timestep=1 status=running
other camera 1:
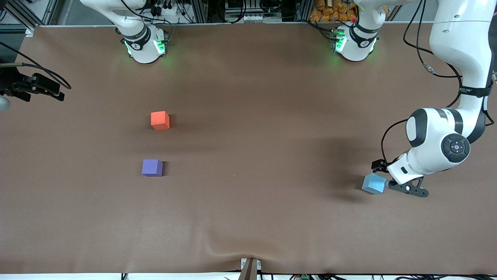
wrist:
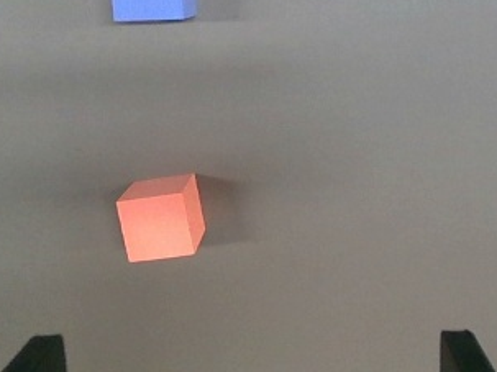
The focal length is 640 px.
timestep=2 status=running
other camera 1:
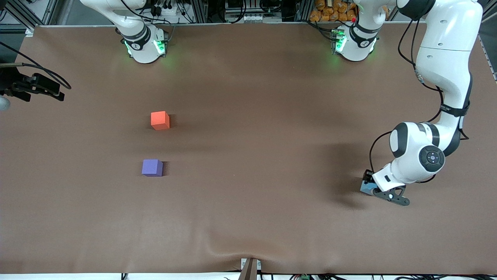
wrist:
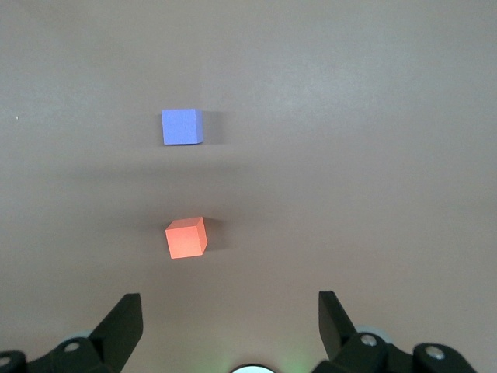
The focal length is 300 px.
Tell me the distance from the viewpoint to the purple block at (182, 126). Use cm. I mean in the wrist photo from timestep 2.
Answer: 52.3 centimetres
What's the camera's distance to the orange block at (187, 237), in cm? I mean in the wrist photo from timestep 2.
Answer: 57.1 centimetres
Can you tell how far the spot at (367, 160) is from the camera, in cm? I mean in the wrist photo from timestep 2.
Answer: 58.6 centimetres
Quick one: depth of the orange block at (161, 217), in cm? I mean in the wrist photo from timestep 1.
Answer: 58.6 centimetres
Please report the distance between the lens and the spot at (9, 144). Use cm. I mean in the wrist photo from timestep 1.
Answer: 64.0 centimetres
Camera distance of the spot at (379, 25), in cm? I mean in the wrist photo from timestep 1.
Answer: 56.5 centimetres
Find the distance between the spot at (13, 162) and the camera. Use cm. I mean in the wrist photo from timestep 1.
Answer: 64.6 centimetres
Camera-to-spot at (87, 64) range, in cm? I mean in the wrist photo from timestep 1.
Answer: 60.6 centimetres
